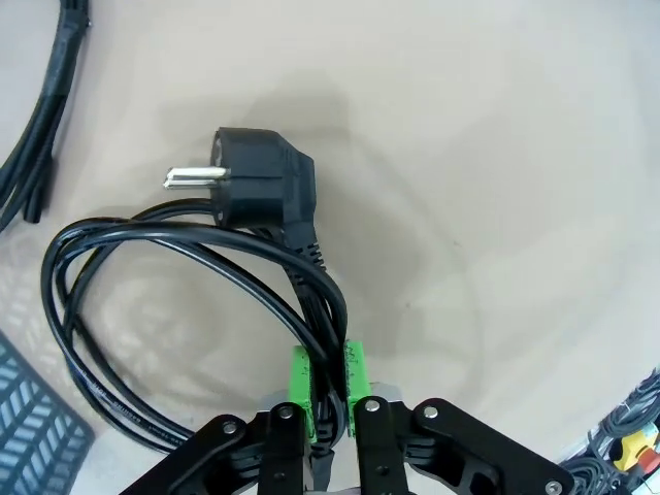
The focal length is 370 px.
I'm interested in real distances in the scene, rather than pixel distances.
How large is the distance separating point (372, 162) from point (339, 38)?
55mm

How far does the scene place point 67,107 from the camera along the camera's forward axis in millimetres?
130

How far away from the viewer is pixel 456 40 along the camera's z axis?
0.445ft

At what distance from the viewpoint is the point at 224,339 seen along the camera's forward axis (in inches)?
7.03

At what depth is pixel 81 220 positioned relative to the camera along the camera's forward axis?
0.140 metres

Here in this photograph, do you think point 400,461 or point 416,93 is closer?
point 400,461

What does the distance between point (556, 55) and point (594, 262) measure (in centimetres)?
11.7

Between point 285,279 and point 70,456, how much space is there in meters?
0.183

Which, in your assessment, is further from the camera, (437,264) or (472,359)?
(472,359)

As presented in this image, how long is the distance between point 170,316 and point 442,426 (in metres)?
0.138

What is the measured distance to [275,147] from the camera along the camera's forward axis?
0.117m

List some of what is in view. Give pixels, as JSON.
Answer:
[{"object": "looped cable", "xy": [258, 180]}]

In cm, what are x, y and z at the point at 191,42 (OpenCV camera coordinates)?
(-6.1, -9.4, 12.8)

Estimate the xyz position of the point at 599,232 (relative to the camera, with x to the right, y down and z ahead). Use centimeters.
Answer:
(14.9, -1.9, 17.4)

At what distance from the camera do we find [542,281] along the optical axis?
0.181 m

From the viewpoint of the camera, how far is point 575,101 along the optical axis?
0.483 ft

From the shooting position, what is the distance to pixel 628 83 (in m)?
0.143

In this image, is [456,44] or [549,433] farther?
[549,433]
